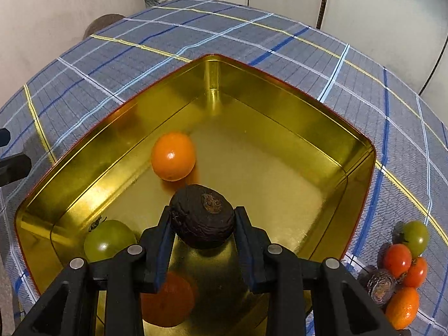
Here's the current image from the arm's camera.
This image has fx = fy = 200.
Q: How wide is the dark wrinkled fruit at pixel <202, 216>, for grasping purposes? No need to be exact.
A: about 3 cm
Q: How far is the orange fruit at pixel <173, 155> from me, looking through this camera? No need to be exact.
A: about 14 cm
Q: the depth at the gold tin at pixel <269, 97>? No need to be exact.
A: about 17 cm
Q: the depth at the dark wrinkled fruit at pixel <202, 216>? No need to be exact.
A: about 10 cm
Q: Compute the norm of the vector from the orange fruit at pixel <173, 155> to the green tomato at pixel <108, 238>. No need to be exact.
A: about 7 cm
